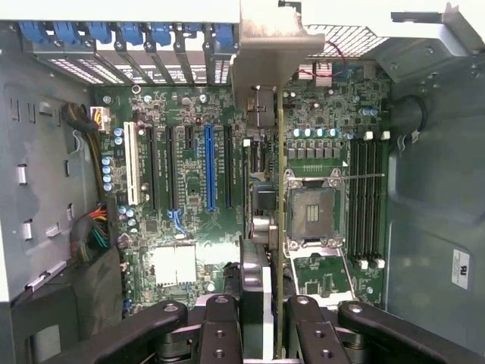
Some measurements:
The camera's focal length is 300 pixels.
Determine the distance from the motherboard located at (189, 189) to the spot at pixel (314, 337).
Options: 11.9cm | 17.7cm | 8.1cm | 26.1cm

26.1cm

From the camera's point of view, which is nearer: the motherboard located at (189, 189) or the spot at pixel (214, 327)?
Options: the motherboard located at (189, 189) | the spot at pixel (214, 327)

the spot at pixel (214, 327)

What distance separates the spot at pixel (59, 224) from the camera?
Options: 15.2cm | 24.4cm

24.4cm

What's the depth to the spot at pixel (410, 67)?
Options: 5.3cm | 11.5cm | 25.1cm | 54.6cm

25.1cm

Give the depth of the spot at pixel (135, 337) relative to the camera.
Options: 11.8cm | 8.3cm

8.3cm

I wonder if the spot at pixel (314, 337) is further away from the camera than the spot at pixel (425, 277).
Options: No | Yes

No

